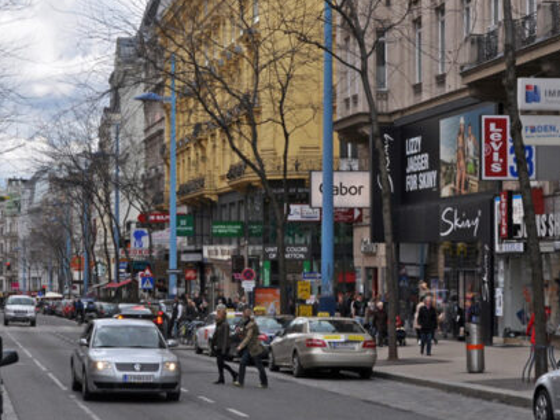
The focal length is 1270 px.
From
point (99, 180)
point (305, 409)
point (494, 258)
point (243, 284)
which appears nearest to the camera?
point (305, 409)

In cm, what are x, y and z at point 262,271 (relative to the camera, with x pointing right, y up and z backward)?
(-91, -325, -6736)

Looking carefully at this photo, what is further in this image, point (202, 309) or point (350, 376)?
point (202, 309)

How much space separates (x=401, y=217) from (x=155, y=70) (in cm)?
1114

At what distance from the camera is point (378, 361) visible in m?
33.9

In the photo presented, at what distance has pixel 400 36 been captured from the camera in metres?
45.3

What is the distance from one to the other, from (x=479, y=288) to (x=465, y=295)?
1.26 metres

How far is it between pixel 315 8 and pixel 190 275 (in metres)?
16.5

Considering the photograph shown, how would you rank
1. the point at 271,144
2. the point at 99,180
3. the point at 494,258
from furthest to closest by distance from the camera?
1. the point at 99,180
2. the point at 271,144
3. the point at 494,258

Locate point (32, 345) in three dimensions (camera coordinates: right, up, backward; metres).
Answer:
(-9.19, -5.02, -46.41)

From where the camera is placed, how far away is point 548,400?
18.0 m

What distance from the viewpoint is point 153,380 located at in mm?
22218

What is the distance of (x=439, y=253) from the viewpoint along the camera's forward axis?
147 feet

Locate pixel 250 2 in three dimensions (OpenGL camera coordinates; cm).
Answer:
(-129, 900, -5531)

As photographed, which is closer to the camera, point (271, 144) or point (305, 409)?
point (305, 409)

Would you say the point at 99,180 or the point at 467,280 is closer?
the point at 467,280

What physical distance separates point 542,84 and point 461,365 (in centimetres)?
932

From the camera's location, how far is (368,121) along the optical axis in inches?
1874

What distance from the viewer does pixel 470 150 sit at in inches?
1578

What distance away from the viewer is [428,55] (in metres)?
41.8

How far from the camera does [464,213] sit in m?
40.9

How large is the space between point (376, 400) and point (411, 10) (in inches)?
926

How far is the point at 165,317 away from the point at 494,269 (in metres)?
15.6
